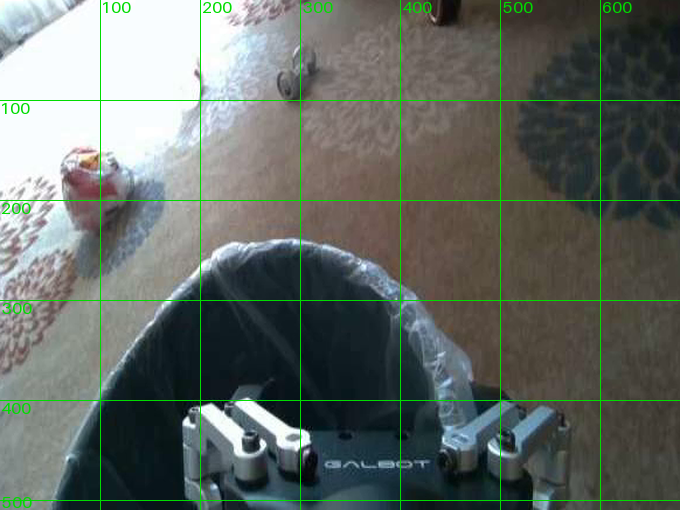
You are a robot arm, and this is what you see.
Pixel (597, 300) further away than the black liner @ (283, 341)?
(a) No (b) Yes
b
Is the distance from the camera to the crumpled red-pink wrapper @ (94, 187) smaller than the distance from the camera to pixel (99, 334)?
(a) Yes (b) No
b
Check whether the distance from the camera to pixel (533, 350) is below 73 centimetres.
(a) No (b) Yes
b
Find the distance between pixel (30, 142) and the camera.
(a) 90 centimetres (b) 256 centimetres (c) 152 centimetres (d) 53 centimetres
c
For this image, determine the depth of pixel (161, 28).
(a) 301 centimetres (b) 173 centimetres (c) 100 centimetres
b
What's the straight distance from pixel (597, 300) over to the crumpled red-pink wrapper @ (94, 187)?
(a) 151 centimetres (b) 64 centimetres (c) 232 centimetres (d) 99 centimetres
d
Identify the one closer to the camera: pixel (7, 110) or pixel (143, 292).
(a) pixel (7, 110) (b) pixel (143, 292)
b
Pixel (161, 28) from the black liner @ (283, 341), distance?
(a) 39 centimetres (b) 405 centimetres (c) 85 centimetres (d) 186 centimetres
d
